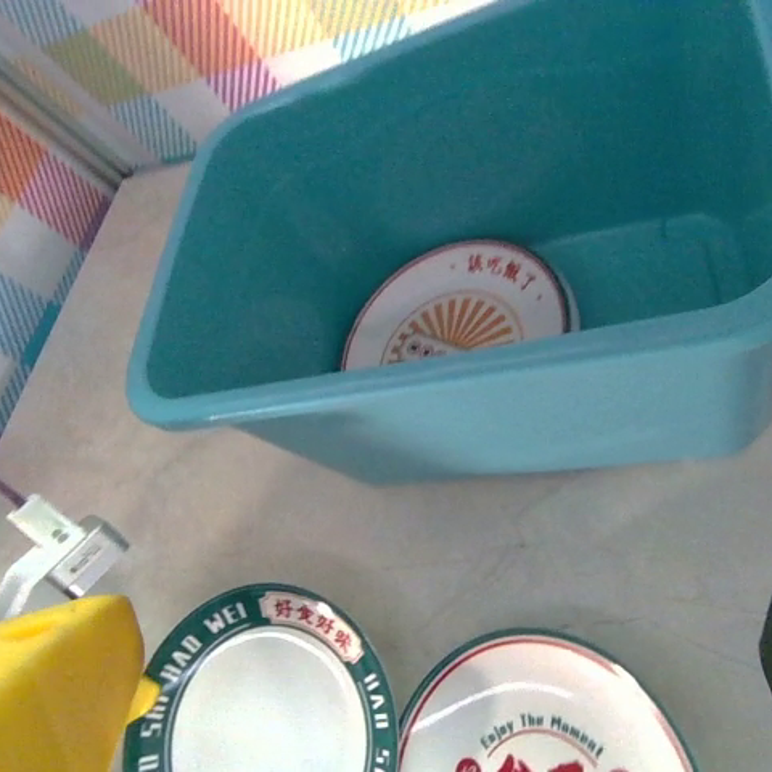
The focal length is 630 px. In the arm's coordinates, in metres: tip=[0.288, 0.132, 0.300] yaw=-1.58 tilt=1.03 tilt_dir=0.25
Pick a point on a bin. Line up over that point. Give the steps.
Bin: at (636, 140)
Going straight down, the gripper lands at: (669, 709)
Gap right in the image ≈ 0.044 m, after correcting for the viewing angle (in raw pixels, the point is left of the landing spot)
Gap up in the image ≈ 0.306 m
Image right, in the arm's axes = (cos(yaw), sin(yaw)) = (cos(-1.58), sin(-1.58)) = (-0.009, -1.000)
Image up, in the arm's axes = (-sin(yaw), cos(yaw)) = (1.000, -0.009)
Move = gap right * image right + gap up * image up = 0.044 * (-0.009, -1.000) + 0.306 * (1.000, -0.009) = (0.306, -0.047) m
Target = tip + move = (0.288, 0.132) + (0.306, -0.047) = (0.594, 0.085) m
Distance to move = sqrt(0.306^2 + (-0.047)^2) = 0.310 m
Lined up before moving (within 0.02 m)? 0.310 >= 0.02, so no
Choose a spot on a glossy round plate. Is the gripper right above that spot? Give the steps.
Glossy round plate: at (468, 296)
Going straight down, the gripper lands at: (669, 709)
Gap right in the image ≈ -0.094 m
Gap up in the image ≈ 0.277 m
Image right, in the arm's axes = (cos(yaw), sin(yaw)) = (cos(-1.58), sin(-1.58)) = (-0.009, -1.000)
Image up, in the arm's axes = (-sin(yaw), cos(yaw)) = (1.000, -0.009)
Move = gap right * image right + gap up * image up = -0.094 * (-0.009, -1.000) + 0.277 * (1.000, -0.009) = (0.278, 0.092) m
Target = tip + move = (0.288, 0.132) + (0.278, 0.092) = (0.566, 0.224) m
Distance to move = sqrt(0.278^2 + 0.092^2) = 0.293 m
Lined up (within 0.02 m)? 0.293 >= 0.02, so no
